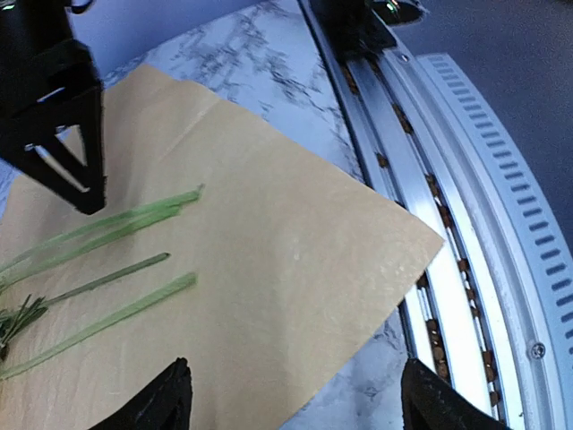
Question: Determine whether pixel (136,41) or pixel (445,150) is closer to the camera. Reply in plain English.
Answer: Pixel (445,150) is in front.

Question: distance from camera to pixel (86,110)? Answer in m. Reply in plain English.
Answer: About 0.128 meters from the camera.

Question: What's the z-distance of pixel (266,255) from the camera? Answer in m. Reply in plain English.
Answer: Its depth is about 0.202 meters.

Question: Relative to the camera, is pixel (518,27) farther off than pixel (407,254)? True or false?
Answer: True.

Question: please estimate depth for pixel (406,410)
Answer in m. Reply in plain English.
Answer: About 0.083 meters.

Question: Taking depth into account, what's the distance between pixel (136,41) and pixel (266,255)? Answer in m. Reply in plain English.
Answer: Roughly 0.521 meters in a straight line.

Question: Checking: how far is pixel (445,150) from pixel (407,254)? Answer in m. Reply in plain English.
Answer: My estimate is 0.089 meters.

